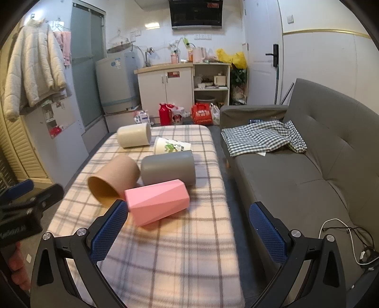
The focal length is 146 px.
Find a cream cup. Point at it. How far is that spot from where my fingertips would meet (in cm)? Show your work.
Where the fingertips would meet: pixel (190, 199), depth ~ 12.9 cm
Cream cup: pixel (134, 135), depth ~ 40.8 cm
Forward = object depth - fingertip depth = 40.8 - 12.9 = 27.9 cm
Right of the fingertips ~ -16.4 cm
Down from the fingertips ~ -10.5 cm
Total distance = sqrt(forward**2 + right**2 + down**2) = sqrt(27.9**2 + (-16.4)**2 + (-10.5)**2) = 34.0 cm
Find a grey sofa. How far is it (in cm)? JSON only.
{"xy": [308, 170], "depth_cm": 57.2}
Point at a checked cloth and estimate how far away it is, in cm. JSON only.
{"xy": [261, 137], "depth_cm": 77.7}
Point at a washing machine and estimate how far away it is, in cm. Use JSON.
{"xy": [116, 83], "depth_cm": 149.4}
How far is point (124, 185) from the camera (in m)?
0.23
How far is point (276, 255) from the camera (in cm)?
5.9
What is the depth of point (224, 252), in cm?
17.9
